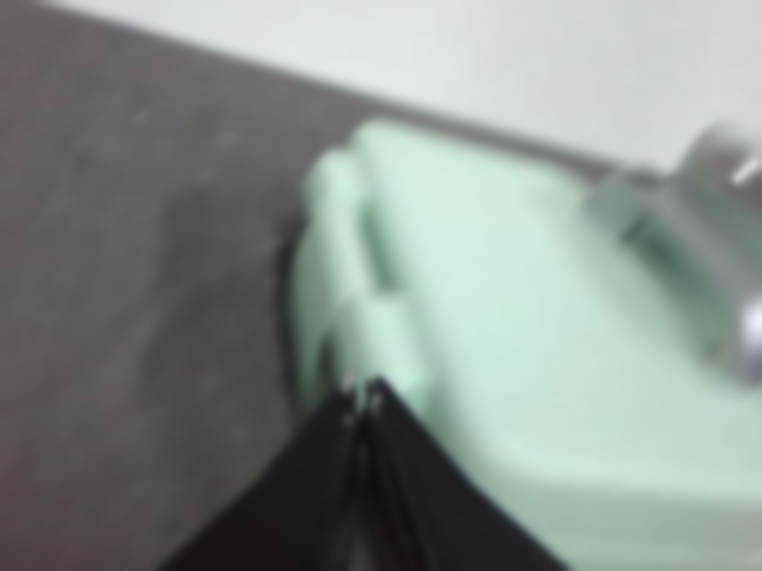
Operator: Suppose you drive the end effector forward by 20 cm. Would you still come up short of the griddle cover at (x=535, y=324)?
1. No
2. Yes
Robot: 1
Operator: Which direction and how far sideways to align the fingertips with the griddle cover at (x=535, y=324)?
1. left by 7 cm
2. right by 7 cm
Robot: 2
